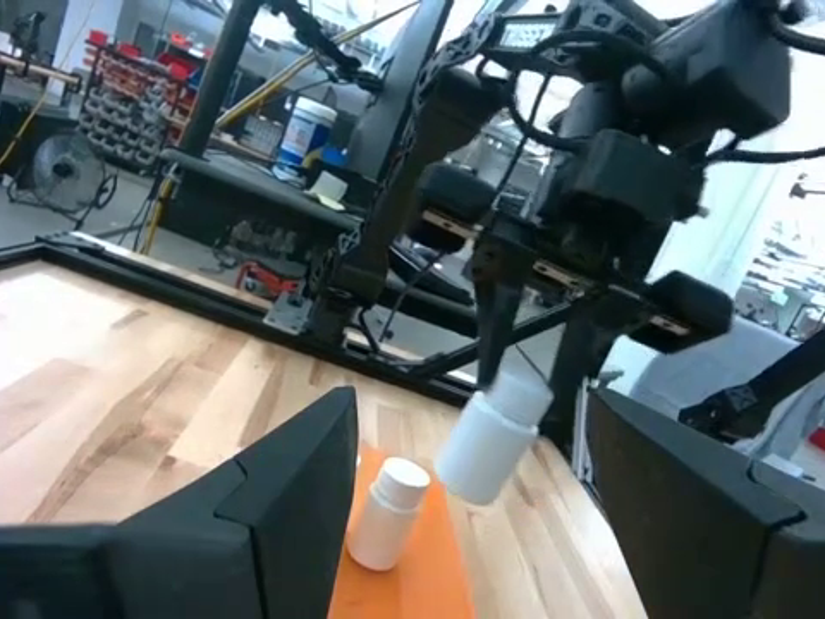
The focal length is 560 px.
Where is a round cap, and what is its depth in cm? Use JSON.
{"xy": [403, 482], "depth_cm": 39.3}
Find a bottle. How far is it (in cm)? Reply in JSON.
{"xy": [378, 535], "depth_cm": 39.4}
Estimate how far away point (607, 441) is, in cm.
9.6
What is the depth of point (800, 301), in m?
3.902
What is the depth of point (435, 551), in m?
0.452
